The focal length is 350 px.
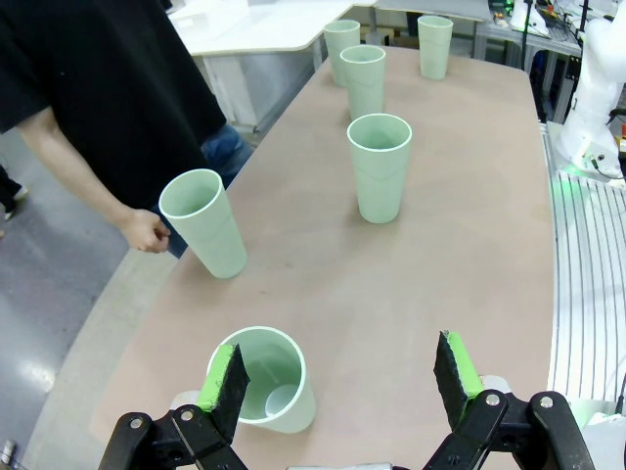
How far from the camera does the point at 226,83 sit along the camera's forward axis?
6.816 feet

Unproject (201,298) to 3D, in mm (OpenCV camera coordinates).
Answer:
(-177, 86, 528)

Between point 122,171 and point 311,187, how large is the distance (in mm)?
408

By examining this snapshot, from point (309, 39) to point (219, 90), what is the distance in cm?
120.3

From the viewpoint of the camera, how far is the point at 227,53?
121.7cm

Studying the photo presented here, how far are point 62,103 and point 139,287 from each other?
142.1cm

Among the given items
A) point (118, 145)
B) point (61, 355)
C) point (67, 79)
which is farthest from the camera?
point (61, 355)

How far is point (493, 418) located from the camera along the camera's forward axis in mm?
78

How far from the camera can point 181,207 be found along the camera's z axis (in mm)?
471

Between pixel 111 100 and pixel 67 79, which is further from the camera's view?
pixel 111 100

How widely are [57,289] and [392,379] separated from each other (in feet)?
7.327

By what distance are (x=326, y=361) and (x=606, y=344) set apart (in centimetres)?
56.0

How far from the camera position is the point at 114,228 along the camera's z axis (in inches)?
80.81

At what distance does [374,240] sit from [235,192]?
287 mm

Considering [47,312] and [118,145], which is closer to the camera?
[118,145]

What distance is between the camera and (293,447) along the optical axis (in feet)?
1.254

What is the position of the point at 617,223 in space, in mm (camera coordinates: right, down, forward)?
(764, -48, 659)

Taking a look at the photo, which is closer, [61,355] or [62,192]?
[61,355]

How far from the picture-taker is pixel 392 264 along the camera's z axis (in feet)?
1.716

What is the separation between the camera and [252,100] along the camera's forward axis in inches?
85.54

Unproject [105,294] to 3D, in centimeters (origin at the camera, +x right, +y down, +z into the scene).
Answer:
(-119.0, 29.1, 174.6)

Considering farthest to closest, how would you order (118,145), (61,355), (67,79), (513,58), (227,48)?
(513,58)
(61,355)
(227,48)
(118,145)
(67,79)

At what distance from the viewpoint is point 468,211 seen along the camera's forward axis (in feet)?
1.852
